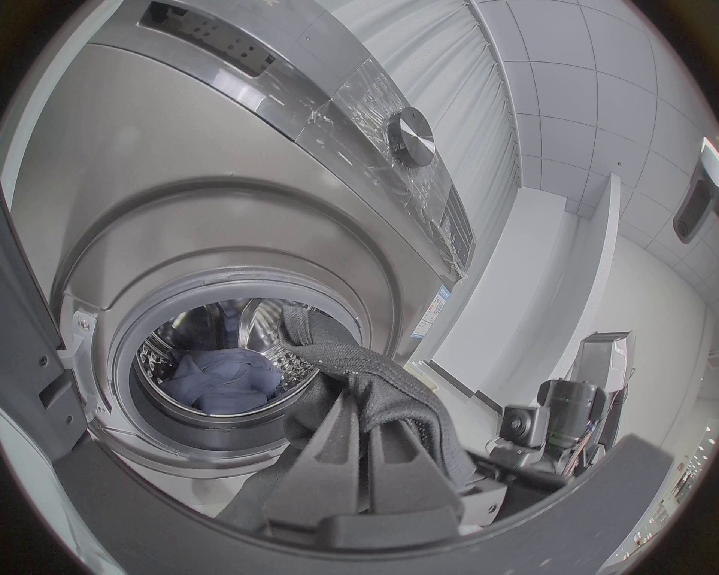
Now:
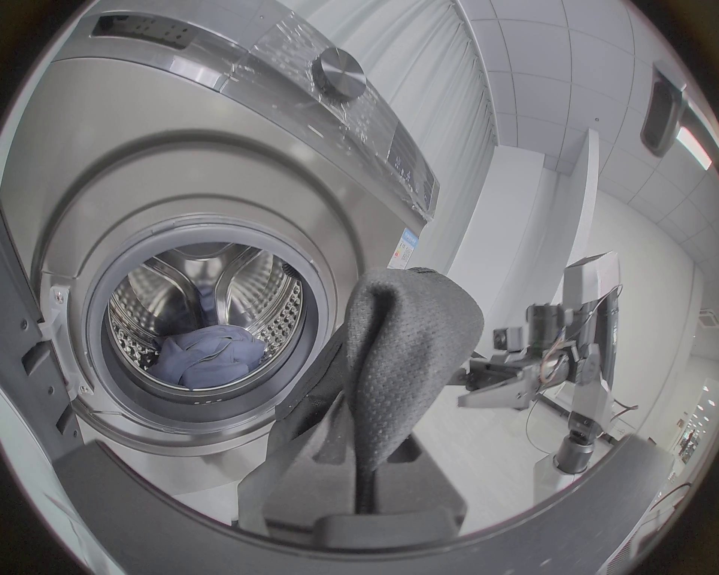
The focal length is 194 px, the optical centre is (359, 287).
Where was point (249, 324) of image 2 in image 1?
[267, 349]
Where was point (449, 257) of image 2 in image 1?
[465, 295]
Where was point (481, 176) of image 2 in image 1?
[504, 217]
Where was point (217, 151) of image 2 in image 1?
[282, 205]
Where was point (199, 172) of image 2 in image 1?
[261, 225]
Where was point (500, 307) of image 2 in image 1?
[513, 349]
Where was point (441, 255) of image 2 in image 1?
[458, 293]
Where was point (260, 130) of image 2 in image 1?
[331, 190]
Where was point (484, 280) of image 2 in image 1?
[498, 321]
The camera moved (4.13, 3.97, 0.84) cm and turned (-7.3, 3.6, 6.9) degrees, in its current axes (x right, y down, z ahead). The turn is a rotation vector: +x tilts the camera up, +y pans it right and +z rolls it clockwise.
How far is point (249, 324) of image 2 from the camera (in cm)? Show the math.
Match in image 1: (267, 349)
Lens distortion: too large to triangulate
Depth by eye: about 53.3 cm
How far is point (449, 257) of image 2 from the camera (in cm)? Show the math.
Match in image 1: (465, 295)
Lens distortion: too large to triangulate
Depth by eye: about 219.0 cm
